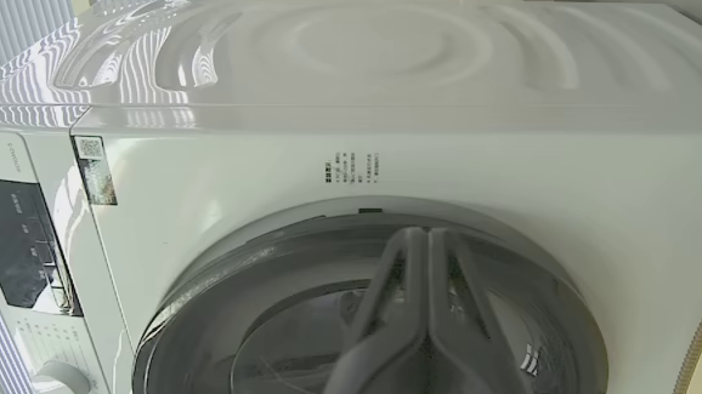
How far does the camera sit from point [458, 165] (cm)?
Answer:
Somewhere near 48.7 cm.
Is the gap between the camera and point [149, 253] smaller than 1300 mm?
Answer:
yes
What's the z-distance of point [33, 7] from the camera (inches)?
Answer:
Point [33, 7] sits about 52.5 in away.
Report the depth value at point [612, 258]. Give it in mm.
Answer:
Somewhere near 546 mm.
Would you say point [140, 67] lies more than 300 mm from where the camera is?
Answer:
yes
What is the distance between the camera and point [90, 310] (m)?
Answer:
0.578 m, roughly.
